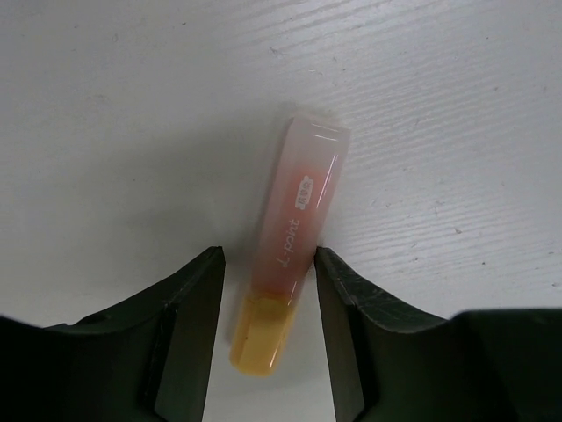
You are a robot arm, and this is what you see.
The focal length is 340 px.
### length the orange highlighter please
In centimeters, please. Roughly is fine.
12

### What's the distance to the orange highlighter from the camera position? In centimeters, please. Roughly is fine.
14

### I'm wondering whether the orange highlighter is less wide than 4 centimetres. Yes or no?
yes

